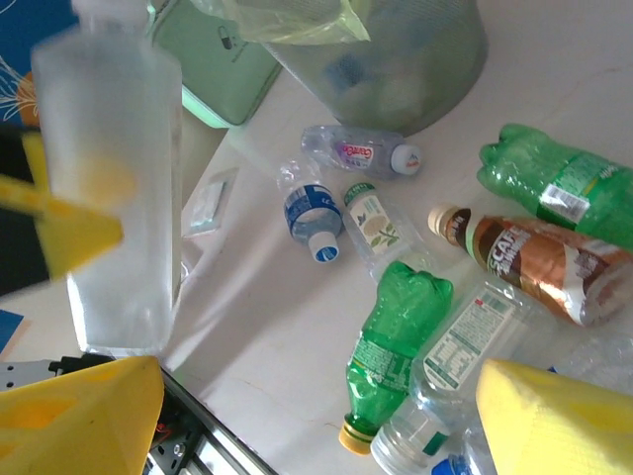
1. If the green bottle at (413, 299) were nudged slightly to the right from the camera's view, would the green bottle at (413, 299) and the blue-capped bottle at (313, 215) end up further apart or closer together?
Further apart
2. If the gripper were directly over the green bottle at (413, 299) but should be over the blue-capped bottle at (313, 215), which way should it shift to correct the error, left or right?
Left
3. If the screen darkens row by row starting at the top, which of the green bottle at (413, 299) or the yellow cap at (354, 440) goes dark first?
The green bottle
